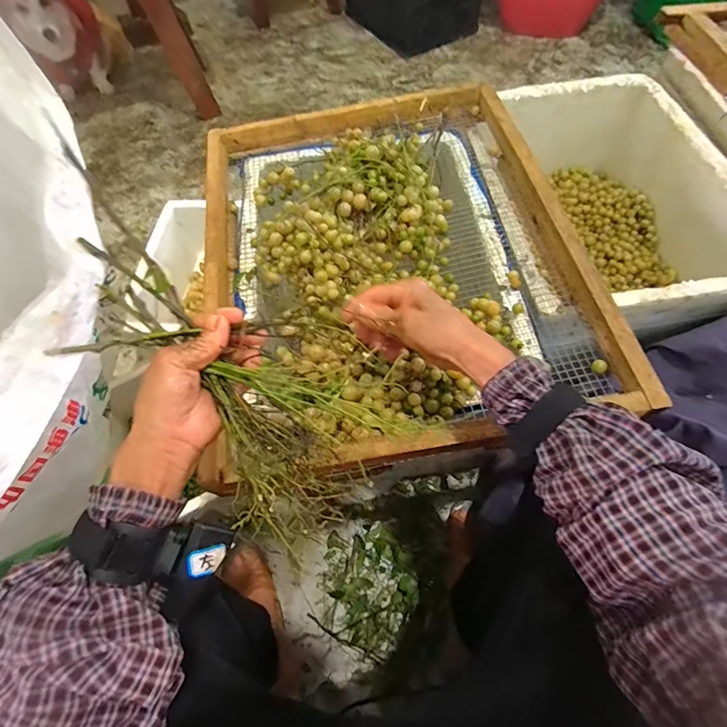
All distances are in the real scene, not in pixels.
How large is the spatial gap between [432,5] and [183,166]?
1.106 meters

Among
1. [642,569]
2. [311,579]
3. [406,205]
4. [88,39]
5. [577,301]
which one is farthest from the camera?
[88,39]

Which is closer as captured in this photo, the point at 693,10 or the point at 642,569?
the point at 642,569

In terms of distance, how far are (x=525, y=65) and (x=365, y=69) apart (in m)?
0.602

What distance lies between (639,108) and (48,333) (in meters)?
1.029

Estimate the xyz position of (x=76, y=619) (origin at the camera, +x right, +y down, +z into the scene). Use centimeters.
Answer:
(-17.2, 15.4, 24.5)

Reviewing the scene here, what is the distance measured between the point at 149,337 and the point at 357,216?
36.5 cm

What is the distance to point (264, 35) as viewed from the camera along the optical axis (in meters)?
1.774

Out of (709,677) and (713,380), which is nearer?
(709,677)

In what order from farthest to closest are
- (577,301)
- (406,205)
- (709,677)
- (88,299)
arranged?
(406,205) → (577,301) → (88,299) → (709,677)

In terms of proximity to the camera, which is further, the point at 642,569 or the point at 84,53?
the point at 84,53

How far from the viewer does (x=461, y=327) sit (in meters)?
0.350

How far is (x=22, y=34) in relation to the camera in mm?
1204

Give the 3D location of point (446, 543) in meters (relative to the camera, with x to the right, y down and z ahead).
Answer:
(0.148, 0.322, 0.729)

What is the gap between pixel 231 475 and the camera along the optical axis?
0.422 meters

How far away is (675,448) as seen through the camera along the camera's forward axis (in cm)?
25.4

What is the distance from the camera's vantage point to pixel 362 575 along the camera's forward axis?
71.7 cm

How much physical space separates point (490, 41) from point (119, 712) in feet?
6.950

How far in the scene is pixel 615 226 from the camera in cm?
82.7

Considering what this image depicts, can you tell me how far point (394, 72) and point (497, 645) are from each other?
1.809 metres

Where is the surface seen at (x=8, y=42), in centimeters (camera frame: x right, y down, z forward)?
(-25.7, -23.3, 29.6)

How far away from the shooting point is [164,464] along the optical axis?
0.281 meters

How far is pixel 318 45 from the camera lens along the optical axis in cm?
173.0
